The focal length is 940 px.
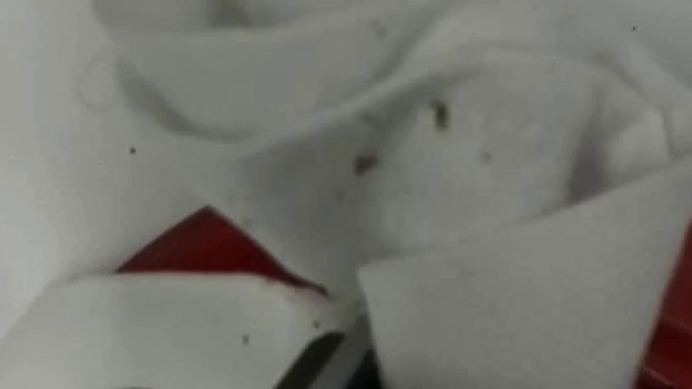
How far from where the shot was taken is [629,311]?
0.126 meters

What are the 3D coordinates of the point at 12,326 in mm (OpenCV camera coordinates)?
(-84, 33, 229)

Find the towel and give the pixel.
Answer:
(460, 169)

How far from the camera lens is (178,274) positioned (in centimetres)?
20.2

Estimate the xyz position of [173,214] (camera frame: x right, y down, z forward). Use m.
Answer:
(-0.043, 0.005, 0.233)

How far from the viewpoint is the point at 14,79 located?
224 millimetres

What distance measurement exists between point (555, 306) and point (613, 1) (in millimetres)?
138

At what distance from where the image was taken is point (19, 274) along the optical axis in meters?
0.229

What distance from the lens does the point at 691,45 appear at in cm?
24.6

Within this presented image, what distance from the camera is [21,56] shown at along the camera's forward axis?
223 millimetres

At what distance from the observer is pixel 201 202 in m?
0.233

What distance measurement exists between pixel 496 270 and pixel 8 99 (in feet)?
0.480

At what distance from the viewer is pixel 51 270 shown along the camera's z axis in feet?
0.755
